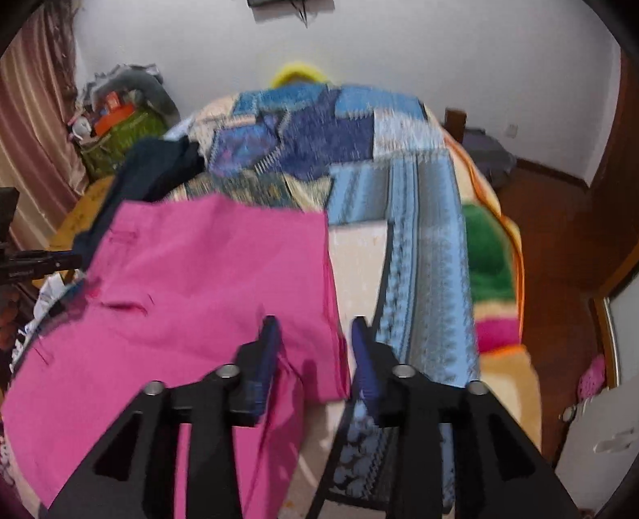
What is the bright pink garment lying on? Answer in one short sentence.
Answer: The pink garment is lying on top of the patchwork bed cover.
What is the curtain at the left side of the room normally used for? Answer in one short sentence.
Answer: It is normally used to cover a window and block light.
Depth check: which is nearer the camera, the spot at column 168, row 287 or the spot at column 350, row 189? Reply in plain English.
Answer: Should be the spot at column 168, row 287.
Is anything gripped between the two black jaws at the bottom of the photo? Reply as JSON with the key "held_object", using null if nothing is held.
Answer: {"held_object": null}
